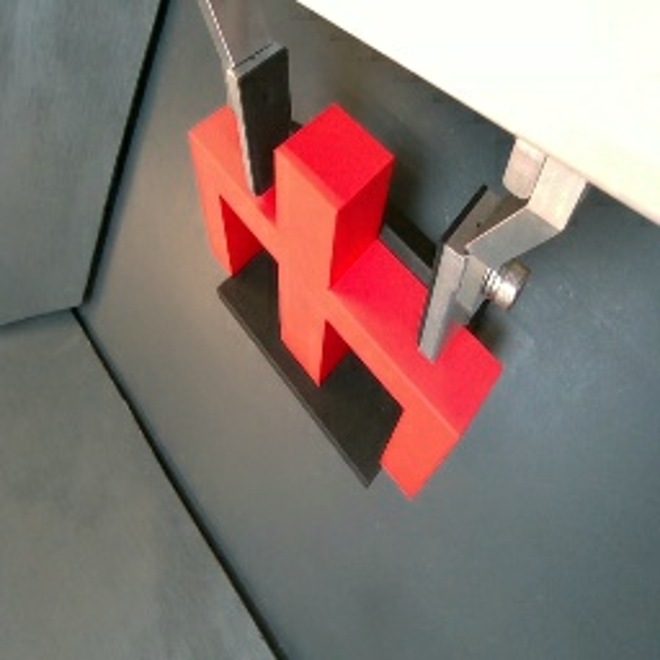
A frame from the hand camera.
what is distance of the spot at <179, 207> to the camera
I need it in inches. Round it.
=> 12 inches
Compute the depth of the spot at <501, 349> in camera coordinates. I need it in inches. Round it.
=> 8 inches
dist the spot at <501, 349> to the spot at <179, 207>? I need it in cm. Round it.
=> 23 centimetres
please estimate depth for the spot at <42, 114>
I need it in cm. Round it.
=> 29 centimetres
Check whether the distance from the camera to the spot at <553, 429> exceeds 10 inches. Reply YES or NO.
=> NO
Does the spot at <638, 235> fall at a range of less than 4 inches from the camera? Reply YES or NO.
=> NO
